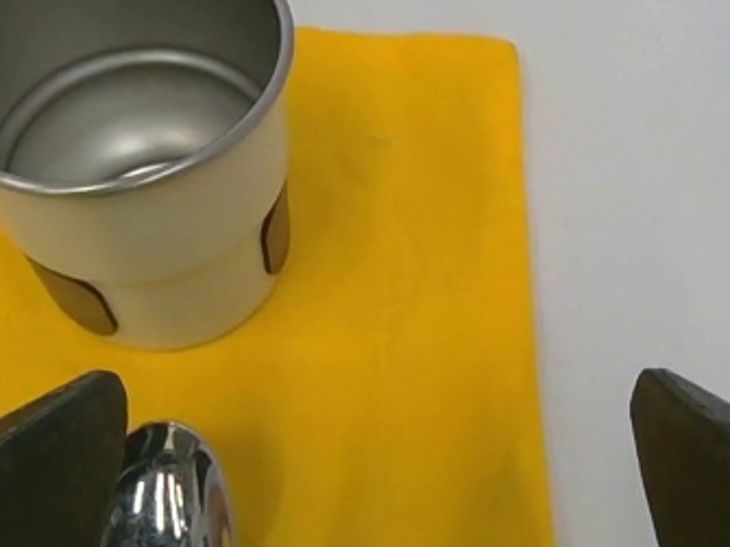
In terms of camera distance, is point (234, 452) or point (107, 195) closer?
point (107, 195)

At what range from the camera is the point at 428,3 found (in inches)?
12.07

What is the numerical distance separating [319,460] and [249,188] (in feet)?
0.245

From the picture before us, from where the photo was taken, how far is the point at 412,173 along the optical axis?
0.865 ft

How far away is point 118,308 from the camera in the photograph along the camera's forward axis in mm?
206

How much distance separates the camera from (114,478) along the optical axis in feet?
0.475

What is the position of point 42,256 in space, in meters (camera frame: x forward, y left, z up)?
(0.188, 0.070, 0.004)

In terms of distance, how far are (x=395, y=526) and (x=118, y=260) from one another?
9.0 cm

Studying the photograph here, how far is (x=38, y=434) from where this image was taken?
0.379 feet

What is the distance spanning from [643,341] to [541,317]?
2.9cm

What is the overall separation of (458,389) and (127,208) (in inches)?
4.02

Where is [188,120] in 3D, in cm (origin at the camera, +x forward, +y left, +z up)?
(23.9, 4.9, 4.2)

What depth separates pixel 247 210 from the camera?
0.609 ft

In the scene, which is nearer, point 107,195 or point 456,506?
point 107,195

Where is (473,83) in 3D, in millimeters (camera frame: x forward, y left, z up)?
(284, -36, 63)

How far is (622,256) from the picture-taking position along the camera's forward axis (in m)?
0.251

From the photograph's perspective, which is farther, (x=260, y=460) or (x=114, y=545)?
(x=260, y=460)

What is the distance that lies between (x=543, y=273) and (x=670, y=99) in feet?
0.289

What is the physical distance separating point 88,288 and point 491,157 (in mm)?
131

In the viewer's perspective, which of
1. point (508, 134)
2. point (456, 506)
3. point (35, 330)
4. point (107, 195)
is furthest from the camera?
point (508, 134)

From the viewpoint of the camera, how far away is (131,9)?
21.2 centimetres

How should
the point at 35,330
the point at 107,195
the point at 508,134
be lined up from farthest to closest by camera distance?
the point at 508,134, the point at 35,330, the point at 107,195

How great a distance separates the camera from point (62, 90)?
217 millimetres
